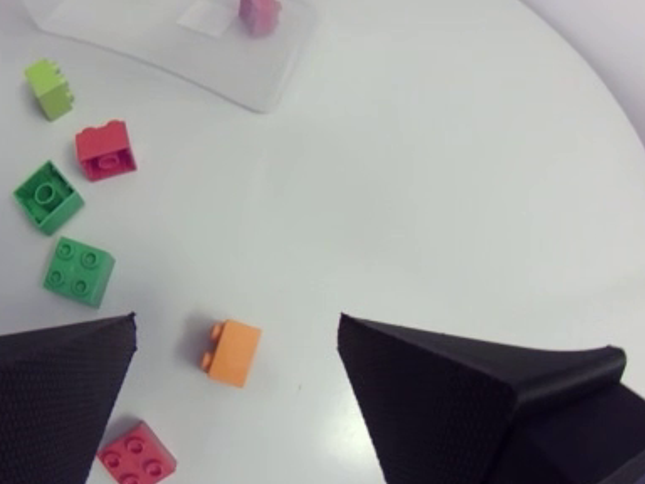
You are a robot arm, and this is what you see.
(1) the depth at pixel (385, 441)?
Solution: The estimated depth of pixel (385, 441) from the camera is 8.4 cm.
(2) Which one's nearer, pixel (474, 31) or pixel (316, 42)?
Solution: The nearer to the camera, of pixel (474, 31) and pixel (316, 42), is pixel (316, 42).
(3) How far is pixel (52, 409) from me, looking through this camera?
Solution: Relative to the camera, pixel (52, 409) sits at a depth of 5.5 cm.
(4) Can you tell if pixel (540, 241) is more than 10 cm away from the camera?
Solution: Yes
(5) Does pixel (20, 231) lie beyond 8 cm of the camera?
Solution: Yes
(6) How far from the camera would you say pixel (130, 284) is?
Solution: The estimated depth of pixel (130, 284) from the camera is 20.0 cm.
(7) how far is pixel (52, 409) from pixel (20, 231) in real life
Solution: Measured in 3D, the distance from pixel (20, 231) to pixel (52, 409) is 19.1 cm.
